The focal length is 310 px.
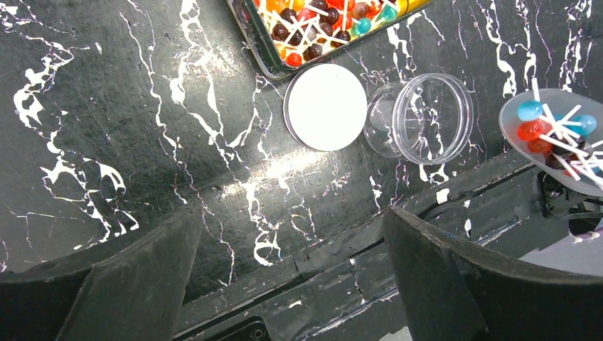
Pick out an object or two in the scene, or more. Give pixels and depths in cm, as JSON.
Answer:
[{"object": "open jar", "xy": [426, 117], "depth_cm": 34.3}]

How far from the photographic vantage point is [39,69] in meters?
0.23

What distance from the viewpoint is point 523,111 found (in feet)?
0.68

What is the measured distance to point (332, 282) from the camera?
1.117 ft

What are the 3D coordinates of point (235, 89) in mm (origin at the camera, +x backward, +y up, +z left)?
(-273, 75, 54)

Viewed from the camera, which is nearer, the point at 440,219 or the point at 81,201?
the point at 81,201

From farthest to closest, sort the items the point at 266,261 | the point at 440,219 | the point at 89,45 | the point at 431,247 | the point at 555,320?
the point at 440,219
the point at 266,261
the point at 89,45
the point at 431,247
the point at 555,320

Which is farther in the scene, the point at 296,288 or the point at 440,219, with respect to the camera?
the point at 440,219

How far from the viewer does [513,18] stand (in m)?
0.36

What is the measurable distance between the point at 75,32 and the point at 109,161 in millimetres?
100

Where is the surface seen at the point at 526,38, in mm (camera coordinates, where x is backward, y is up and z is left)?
(-374, 167, -285)

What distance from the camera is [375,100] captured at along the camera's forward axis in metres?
0.31

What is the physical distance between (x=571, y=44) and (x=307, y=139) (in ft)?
1.30

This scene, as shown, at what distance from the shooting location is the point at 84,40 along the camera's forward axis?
23.1 cm

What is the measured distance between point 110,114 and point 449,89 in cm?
29.7

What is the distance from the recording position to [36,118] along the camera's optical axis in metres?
0.23

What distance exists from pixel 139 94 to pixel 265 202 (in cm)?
14.4

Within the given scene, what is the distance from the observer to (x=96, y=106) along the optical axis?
0.24 m
